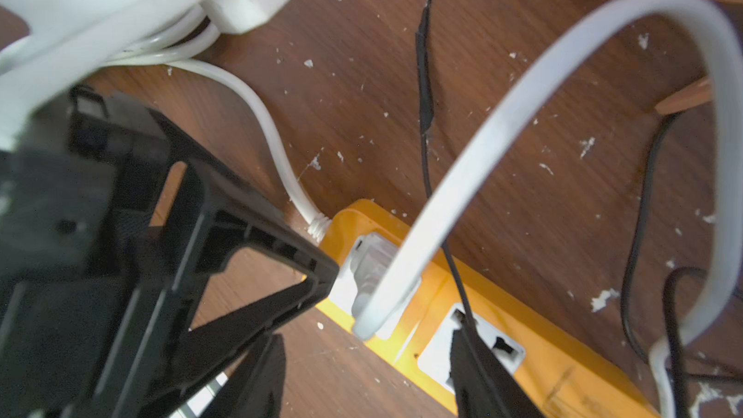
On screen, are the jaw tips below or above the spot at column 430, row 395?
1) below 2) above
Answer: 2)
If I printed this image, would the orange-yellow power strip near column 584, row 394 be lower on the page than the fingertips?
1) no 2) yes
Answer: 2)
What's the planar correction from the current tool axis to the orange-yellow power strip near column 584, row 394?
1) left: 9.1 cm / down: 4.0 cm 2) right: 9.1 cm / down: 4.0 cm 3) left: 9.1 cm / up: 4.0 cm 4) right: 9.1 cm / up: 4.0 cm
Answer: 2)
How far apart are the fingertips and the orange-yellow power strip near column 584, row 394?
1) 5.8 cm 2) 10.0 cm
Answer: 2)
